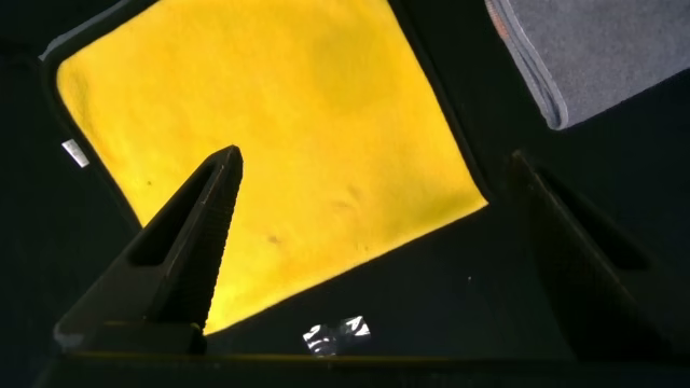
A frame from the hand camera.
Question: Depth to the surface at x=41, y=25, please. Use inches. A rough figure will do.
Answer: About 11 in

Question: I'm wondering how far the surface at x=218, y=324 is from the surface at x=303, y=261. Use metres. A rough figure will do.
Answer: About 0.10 m

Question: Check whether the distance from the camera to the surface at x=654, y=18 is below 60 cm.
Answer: Yes

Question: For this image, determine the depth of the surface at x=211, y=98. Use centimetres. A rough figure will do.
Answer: About 29 cm

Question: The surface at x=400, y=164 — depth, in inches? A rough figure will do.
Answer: About 12 in

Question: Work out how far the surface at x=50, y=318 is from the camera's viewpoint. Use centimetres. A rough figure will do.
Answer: About 32 cm

